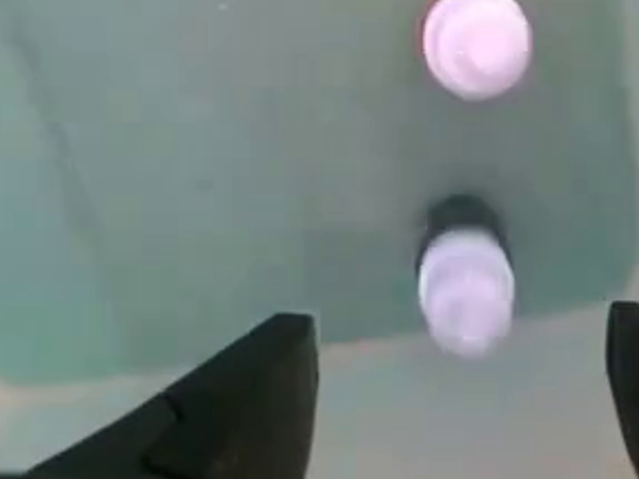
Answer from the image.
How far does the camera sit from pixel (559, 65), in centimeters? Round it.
14 cm.
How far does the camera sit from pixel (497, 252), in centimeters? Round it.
13 cm.
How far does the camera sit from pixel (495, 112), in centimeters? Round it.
14 cm.
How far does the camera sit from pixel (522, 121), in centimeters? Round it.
14 cm.
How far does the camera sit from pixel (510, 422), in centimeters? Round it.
17 cm.
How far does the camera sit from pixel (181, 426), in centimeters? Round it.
7 cm.
